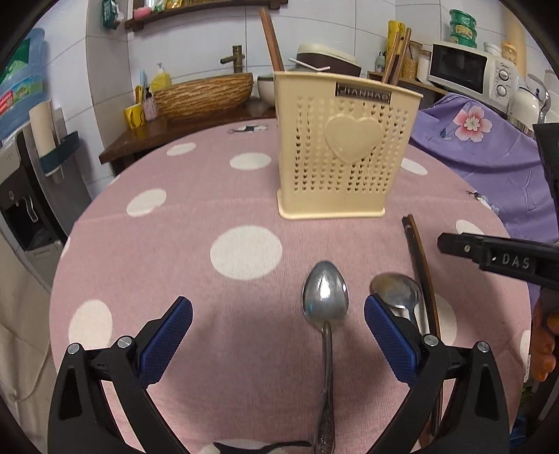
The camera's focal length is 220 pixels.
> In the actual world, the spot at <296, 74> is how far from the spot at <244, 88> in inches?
Straight line: 24.8 in.
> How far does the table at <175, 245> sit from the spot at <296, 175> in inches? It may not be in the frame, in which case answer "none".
Estimated: 5.8 in.
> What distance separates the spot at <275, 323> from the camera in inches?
About 6.2 in.
